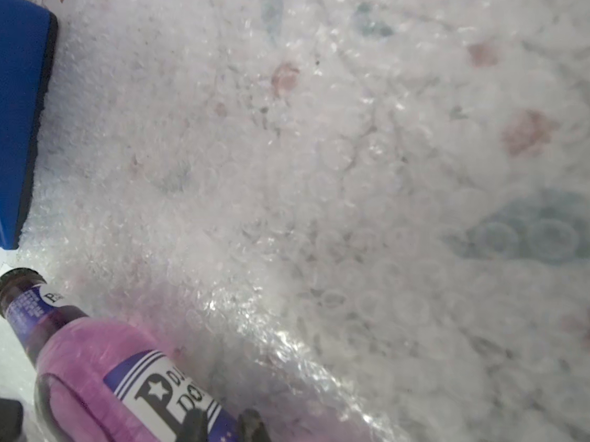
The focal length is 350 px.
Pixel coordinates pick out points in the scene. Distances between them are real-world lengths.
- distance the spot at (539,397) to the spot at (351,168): 79 mm
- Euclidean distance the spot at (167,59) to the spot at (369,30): 95 mm
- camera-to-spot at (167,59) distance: 165 mm
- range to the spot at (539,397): 109 mm
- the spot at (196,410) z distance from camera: 87 mm
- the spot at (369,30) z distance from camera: 128 mm
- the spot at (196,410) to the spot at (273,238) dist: 69 mm
